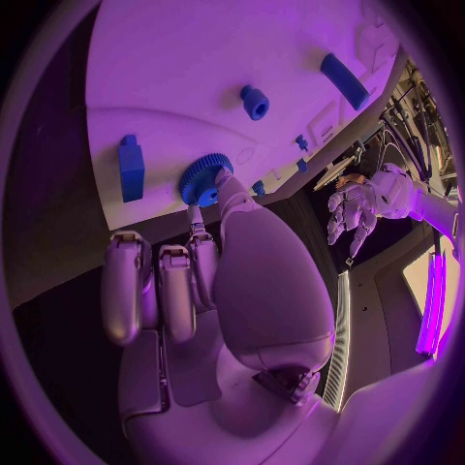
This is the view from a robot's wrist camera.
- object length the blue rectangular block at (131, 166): 31mm
